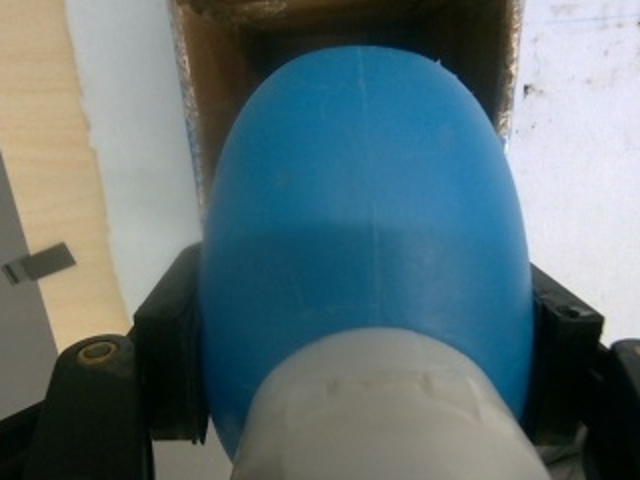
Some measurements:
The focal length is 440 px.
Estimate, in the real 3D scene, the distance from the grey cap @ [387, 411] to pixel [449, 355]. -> About 1.6 cm
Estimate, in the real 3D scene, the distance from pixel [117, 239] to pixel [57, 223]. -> About 5.5 cm
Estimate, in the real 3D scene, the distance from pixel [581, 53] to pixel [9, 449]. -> About 34.8 cm
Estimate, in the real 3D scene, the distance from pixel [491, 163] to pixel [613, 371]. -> About 3.9 cm
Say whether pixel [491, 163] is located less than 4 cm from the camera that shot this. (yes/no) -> No
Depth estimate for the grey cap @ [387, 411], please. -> About 5.2 cm
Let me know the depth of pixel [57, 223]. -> About 34.3 cm
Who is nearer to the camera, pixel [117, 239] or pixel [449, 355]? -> Pixel [449, 355]
